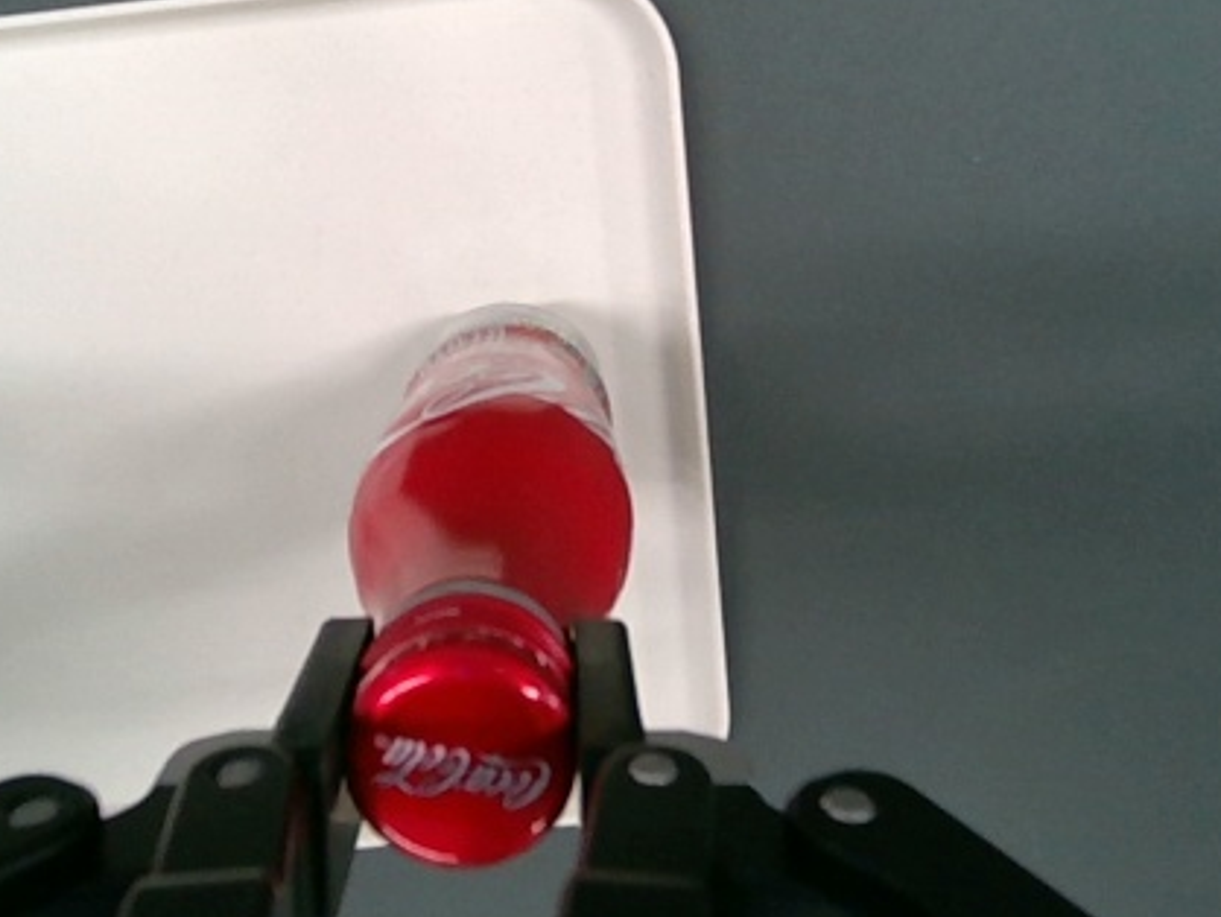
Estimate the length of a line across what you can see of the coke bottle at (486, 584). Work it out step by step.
True span ≈ 4.3 cm
Opposite edges: (356, 583), (619, 587)
Apparent span = √((619 − 356)² + (587 − 583)²) = 263 px
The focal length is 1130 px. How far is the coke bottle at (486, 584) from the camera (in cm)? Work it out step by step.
Distance from the camera = focal length × true span ÷ apparent span = 1130 × 4.3 ÷ 263 = 18.5 cm
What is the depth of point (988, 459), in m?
0.351
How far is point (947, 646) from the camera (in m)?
0.364
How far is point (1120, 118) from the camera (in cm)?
33.0
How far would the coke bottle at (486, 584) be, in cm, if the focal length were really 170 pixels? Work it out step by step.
Distance from the camera = focal length × true span ÷ apparent span = 170 × 4.3 ÷ 263 = 2.8 cm
